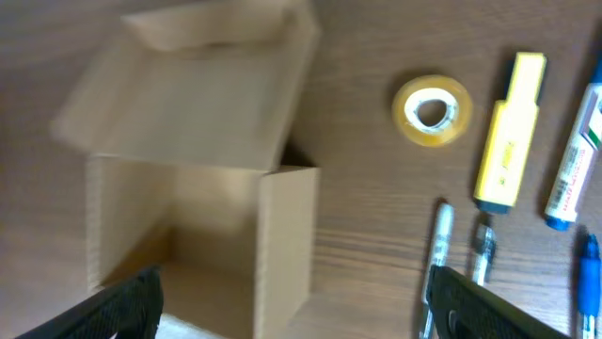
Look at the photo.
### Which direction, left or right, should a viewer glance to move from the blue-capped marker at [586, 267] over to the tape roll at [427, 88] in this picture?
left

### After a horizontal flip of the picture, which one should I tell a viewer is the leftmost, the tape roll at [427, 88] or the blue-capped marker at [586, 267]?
the blue-capped marker

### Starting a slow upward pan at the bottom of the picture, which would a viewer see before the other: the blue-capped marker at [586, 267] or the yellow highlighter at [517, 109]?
the blue-capped marker

